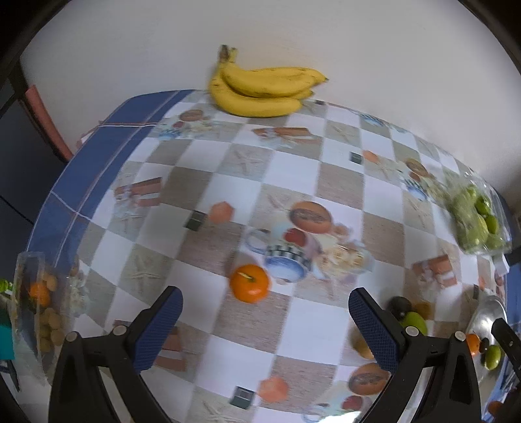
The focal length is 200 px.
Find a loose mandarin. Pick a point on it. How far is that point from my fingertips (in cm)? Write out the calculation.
Where the fingertips would meet: pixel (263, 281), depth: about 13.1 cm
Loose mandarin: pixel (250, 283), depth: about 17.2 cm
Forward = object depth - fingertip depth = 17.2 - 13.1 = 4.1 cm
Right of the fingertips: about -1.2 cm
Down from the fingertips: about 1.4 cm
Total distance = sqrt(forward^2 + right^2 + down^2) = sqrt(4.1^2 + (-1.2)^2 + 1.4^2) = 4.5 cm
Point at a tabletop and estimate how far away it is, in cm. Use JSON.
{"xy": [293, 169], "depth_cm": 26.0}
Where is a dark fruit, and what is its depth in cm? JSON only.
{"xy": [401, 304], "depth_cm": 16.5}
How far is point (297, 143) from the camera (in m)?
0.282
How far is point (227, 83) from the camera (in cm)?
28.5
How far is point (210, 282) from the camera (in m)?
0.200
